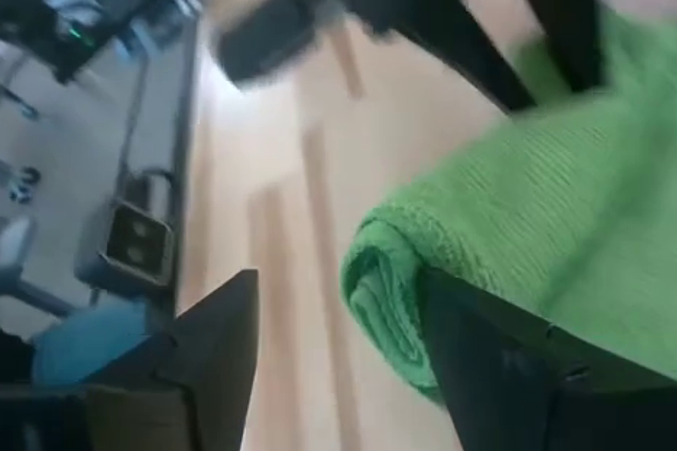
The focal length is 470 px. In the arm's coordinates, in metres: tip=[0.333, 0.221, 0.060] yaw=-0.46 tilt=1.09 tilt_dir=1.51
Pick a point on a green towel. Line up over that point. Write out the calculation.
Green towel: pixel (647, 236)
Going straight down, the gripper lands at: (465, 364)
Offset right in the picture ≈ 0.065 m
Offset up in the picture ≈ 0.029 m
Picture right, in the arm's axes = (cos(yaw), sin(yaw)) = (cos(-0.46), sin(-0.46)) = (0.896, -0.444)
Picture up, in the arm's axes = (-sin(yaw), cos(yaw)) = (0.444, 0.896)
Move = offset right × picture right + offset up × picture up = 0.065 × (0.896, -0.444) + 0.029 × (0.444, 0.896) = (0.071, -0.003) m
Target = tip + move = (0.333, 0.221) + (0.071, -0.003) = (0.404, 0.218) m
Distance to move = √(0.071² + (-0.003)²) = 0.071 m
Already lined up (within 0.02 m)? 0.071 ≥ 0.02, so no
